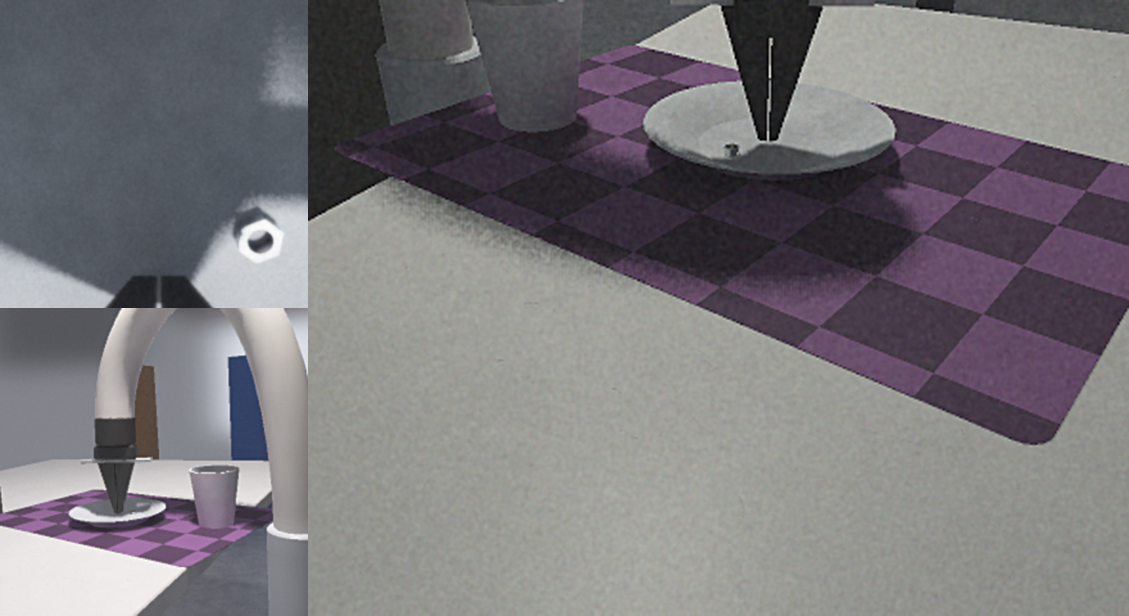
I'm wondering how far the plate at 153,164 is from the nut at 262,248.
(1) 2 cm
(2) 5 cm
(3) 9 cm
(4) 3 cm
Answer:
(4)
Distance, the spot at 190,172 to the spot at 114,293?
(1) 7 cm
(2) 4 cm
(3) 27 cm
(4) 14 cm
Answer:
(2)
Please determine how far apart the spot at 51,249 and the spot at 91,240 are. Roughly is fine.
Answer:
1 cm
